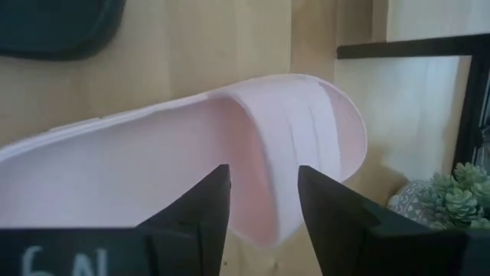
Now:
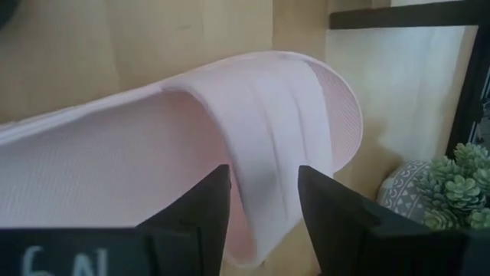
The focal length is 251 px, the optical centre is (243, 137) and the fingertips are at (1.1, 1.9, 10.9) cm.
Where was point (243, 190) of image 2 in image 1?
[273, 183]
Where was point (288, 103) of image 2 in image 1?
[304, 112]
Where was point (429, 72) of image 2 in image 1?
[427, 101]
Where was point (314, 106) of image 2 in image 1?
[325, 118]
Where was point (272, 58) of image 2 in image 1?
[294, 78]
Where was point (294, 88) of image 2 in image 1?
[309, 101]
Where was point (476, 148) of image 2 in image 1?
[475, 168]
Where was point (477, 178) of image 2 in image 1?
[474, 191]
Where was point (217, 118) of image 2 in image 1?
[256, 120]
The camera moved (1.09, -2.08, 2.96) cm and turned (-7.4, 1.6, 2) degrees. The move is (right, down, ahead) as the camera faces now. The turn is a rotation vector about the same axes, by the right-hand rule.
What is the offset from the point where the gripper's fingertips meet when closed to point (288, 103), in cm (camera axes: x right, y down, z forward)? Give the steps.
Same point in image 1: (304, 112)
Lens distortion: small
Without the rotation = (304, 112) rotated by (7.4, -1.6, -2) degrees = (296, 77)
Shift in y = 77 − 103 = -26 px
Pixels from centre = 77 − 137 = -60 px
Depth = (focal length × move down − pixels from centre × move ahead) ÷ shift = (251 × (-2.08) − (-60) × 2.96) ÷ (-26) = (-522.08 − (-177.6)) ÷ (-26) = -344.48 ÷ (-26) = 13.2 cm
Right of the camera = (x − centre x) × depth ÷ focal length = (288 − 243) × 13.2 ÷ 251 = 2.4 cm
Down from the camera = (y − centre y) × depth ÷ focal length = (103 − 137) × 13.2 ÷ 251 = -1.8 cm
Offset = (right, down, depth) − fingertips = (2.4, -1.8, 13.2) − (1.1, 1.9, 10.9) = (1.3, -3.7, 2.3) cm
Between the fingers? no
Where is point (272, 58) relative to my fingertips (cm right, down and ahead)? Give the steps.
Same point in image 1: (294, 78)
Lens distortion: small
Without the rotation = (294, 78) rotated by (7.4, -1.6, -2) degrees = (286, 41)
Shift in y = 41 − 58 = -17 px
Pixels from centre = 41 − 137 = -96 px
Depth = (focal length × move down − pixels from centre × move ahead) ÷ shift = (251 × (-2.08) − (-96) × 2.96) ÷ (-17) = (-522.08 − (-284.16)) ÷ (-17) = -237.92 ÷ (-17) = 14.0 cm
Right of the camera = (x − centre x) × depth ÷ focal length = (272 − 243) × 14.0 ÷ 251 = 1.6 cm
Down from the camera = (y − centre y) × depth ÷ focal length = (58 − 137) × 14.0 ÷ 251 = -4.4 cm
Offset = (right, down, depth) − fingertips = (1.6, -4.4, 14.0) − (1.1, 1.9, 10.9) = (0.5, -6.3, 3.1) cm
Between the fingers? no
